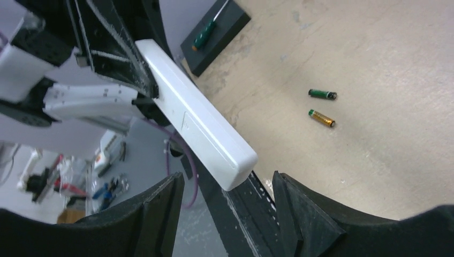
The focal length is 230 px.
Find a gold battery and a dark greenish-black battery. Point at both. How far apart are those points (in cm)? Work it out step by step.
Gold battery: at (317, 116), depth ≈ 34.7 cm
Dark greenish-black battery: at (319, 93), depth ≈ 35.8 cm
Gap in the image plane ≈ 3.6 cm
Depth gap = 35.8 - 34.7 = 1.1 cm
Straight-line distance = √(gap in the image plane² + depth gap²) = √(3.6² + 1.1²) = 3.8 cm
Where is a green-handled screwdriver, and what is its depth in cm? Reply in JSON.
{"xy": [201, 40], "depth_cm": 58.2}
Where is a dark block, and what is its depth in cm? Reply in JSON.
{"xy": [232, 20], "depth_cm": 56.0}
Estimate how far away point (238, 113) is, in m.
0.473
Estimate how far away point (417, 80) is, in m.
0.283
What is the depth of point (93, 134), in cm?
85.4
